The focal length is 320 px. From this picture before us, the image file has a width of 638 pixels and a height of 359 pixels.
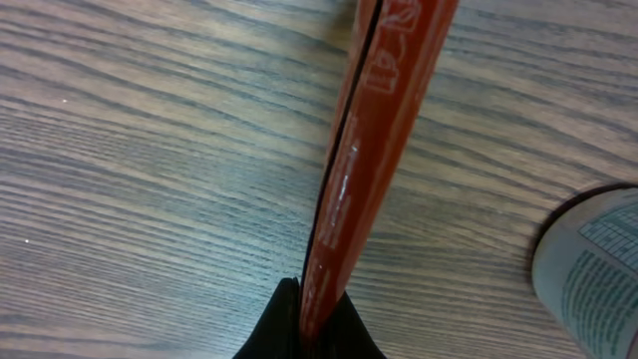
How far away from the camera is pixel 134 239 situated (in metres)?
0.14

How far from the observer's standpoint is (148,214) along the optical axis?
139mm

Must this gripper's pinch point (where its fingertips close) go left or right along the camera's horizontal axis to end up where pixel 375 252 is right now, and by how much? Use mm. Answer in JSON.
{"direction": "right", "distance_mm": 26}

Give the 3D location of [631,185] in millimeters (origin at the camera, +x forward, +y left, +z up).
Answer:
(125, -123, -3)

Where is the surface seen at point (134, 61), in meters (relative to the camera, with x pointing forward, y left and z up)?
(0.117, 0.067, 0.043)

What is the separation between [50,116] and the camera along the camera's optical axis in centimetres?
12.6

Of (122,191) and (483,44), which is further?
(122,191)

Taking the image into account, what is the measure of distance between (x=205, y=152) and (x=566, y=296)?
14.2 centimetres

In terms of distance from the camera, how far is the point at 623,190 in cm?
12.3

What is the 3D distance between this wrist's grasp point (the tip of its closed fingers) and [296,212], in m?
0.05

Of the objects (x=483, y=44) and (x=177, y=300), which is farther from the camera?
(x=177, y=300)

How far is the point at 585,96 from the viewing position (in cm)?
11.4

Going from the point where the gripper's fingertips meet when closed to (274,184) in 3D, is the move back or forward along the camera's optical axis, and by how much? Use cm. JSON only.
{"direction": "forward", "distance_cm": 3.6}

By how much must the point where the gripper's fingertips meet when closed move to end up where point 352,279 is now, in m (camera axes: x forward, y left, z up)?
(0.050, -0.016, -0.011)

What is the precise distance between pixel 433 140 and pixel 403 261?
55mm

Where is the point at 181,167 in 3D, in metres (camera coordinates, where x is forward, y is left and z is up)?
(0.130, 0.054, 0.005)

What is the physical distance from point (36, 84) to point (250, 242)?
0.336ft

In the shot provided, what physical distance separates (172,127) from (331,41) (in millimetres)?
68

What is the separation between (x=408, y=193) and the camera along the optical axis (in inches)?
5.12

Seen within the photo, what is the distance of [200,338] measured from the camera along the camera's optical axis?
162 millimetres

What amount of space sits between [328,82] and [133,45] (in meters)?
0.07

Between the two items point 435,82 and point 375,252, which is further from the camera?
point 375,252

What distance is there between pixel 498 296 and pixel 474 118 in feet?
0.28

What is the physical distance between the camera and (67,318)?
0.16 metres

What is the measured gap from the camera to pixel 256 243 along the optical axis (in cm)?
14.1
